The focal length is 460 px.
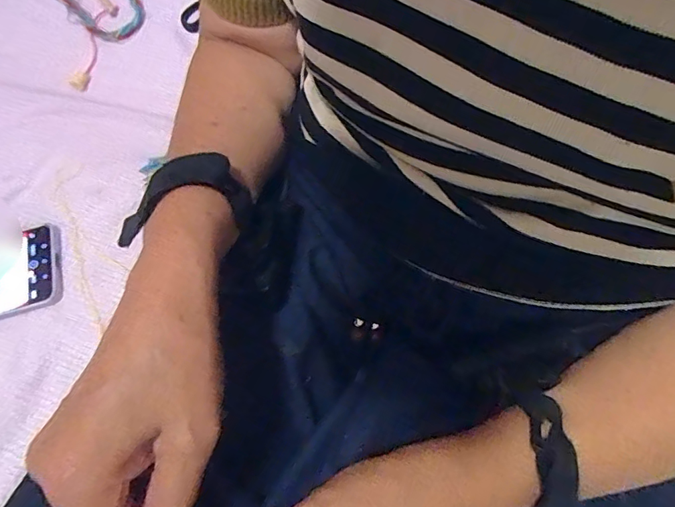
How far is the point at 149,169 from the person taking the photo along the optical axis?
445 mm

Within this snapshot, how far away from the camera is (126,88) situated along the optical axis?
503 mm

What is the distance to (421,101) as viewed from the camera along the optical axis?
0.624ft

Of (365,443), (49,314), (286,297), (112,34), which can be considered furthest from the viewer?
(112,34)

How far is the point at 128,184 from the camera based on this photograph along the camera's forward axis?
1.507 ft

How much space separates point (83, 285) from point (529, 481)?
0.371 m

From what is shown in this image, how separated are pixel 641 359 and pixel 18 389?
42.6cm

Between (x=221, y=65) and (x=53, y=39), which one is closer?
(x=221, y=65)

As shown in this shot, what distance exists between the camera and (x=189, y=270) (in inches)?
8.34

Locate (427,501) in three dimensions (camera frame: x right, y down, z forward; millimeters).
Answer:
(41, 110, 209)

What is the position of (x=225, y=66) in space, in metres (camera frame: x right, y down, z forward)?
(-0.071, -0.120, 0.295)

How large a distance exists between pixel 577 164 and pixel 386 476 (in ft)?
0.523

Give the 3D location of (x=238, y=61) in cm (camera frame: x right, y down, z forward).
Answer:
(-6.2, -12.3, 29.5)

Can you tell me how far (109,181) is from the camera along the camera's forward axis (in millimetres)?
456

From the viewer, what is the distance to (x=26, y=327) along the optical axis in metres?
0.394

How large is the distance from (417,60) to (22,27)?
566 mm

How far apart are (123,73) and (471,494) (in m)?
0.517

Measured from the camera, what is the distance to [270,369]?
0.301 meters

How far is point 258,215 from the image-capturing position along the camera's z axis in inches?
11.08

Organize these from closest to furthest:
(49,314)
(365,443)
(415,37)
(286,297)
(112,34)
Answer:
(415,37) < (365,443) < (286,297) < (49,314) < (112,34)

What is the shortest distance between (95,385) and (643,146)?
0.720 ft

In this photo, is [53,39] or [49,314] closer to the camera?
[49,314]

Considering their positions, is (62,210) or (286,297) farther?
(62,210)
